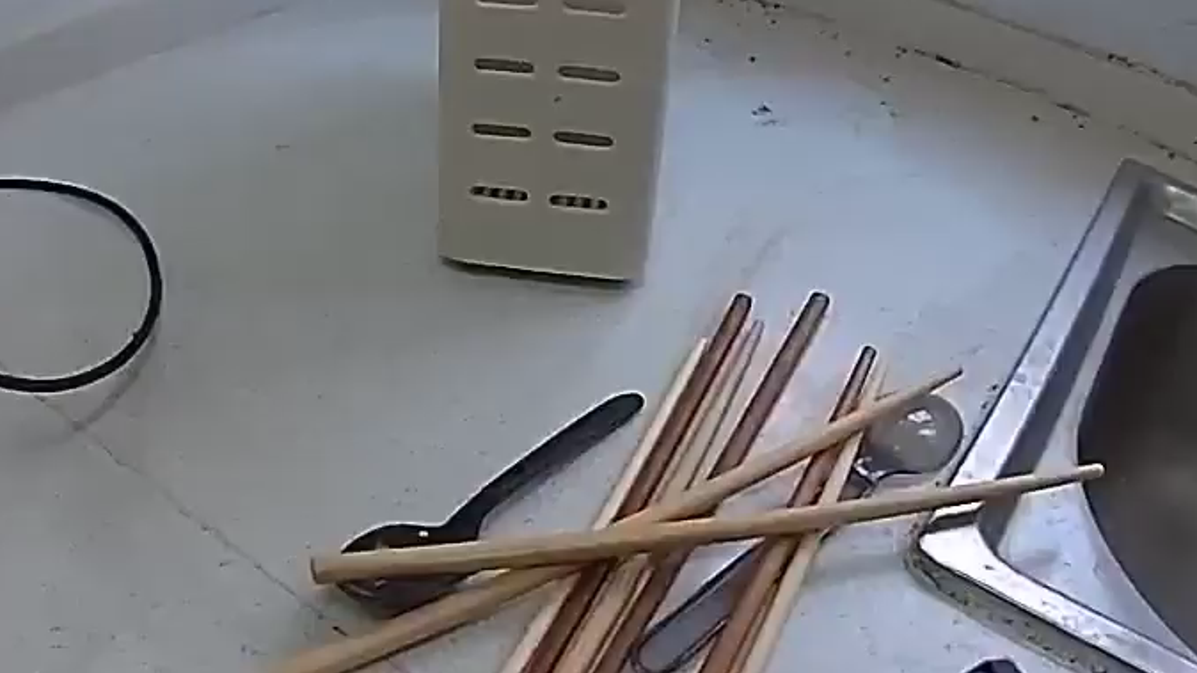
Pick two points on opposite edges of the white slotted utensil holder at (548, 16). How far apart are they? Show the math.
True span ≈ 7.6 cm
Opposite edges: (440, 6), (674, 29)
Span in the image = √((674 − 440)² + (29 − 6)²) = 235 px
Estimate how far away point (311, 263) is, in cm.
40.5
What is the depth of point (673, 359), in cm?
36.8
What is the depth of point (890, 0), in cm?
64.7
